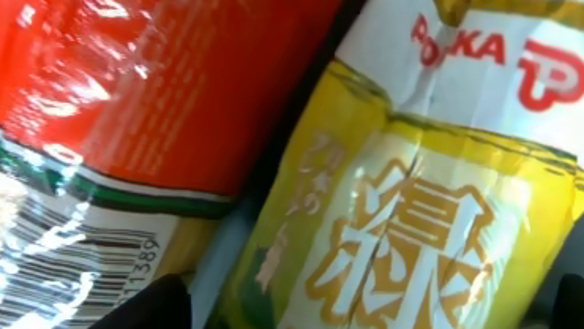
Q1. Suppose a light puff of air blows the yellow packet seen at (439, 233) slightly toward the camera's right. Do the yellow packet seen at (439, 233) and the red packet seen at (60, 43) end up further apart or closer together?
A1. further apart

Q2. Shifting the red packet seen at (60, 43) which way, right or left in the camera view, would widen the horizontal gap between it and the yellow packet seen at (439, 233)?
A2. left

